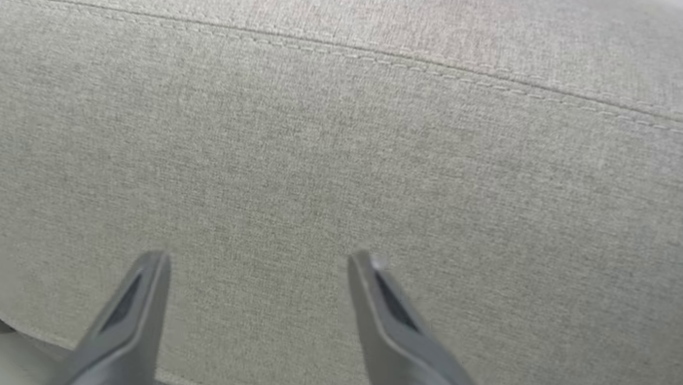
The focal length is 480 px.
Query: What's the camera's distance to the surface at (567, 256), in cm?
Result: About 20.4 cm.
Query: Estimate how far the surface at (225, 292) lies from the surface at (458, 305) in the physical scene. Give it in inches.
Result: About 4.5 in.
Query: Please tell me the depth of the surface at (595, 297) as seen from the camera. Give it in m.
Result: About 0.206 m.
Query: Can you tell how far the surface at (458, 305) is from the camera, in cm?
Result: About 21.8 cm.
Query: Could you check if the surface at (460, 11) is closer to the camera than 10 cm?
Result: No.
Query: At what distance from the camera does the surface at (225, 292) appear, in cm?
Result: About 24.0 cm.
